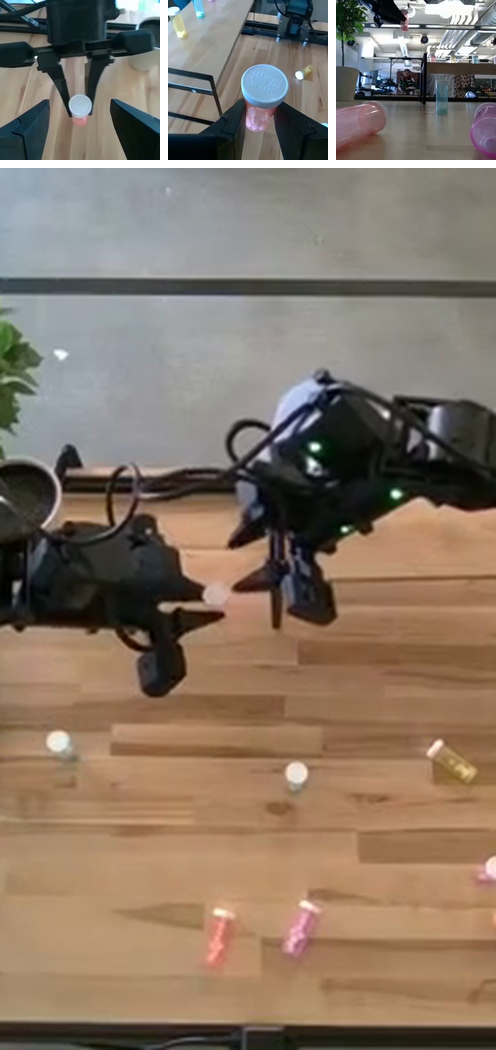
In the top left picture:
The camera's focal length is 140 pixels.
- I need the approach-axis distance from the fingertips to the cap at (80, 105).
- 48 millimetres or so.
